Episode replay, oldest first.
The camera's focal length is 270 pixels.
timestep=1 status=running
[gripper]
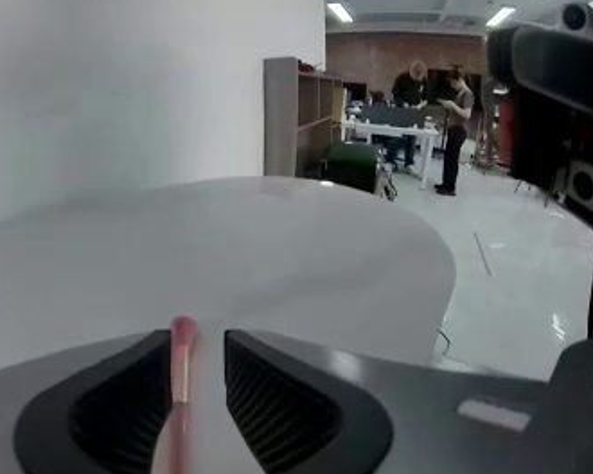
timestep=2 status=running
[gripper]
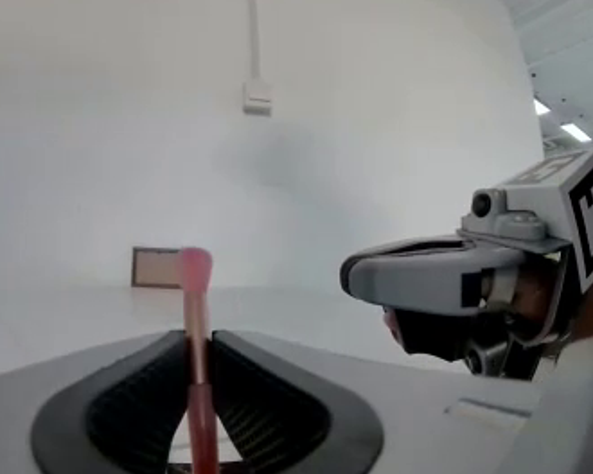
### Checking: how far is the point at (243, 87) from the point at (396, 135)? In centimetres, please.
About 62.5 cm.

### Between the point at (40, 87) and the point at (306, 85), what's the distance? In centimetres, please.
About 91.6 cm, straight-line.

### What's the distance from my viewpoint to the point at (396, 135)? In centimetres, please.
Roughly 105.5 cm.

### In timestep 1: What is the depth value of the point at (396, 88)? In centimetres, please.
It's roughly 359.4 cm from the lens.

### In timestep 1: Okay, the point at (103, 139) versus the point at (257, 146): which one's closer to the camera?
The point at (103, 139) is nearer the lens.

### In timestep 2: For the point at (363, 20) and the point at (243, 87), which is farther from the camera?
The point at (363, 20) is the farther one.

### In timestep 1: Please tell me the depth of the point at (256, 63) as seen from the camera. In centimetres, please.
Roughly 88.9 cm from the viewpoint.

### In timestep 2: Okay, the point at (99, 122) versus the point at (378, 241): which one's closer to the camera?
Going with the point at (99, 122).

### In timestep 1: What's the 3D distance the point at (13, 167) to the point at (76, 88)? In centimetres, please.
Estimated: 19.2 cm.

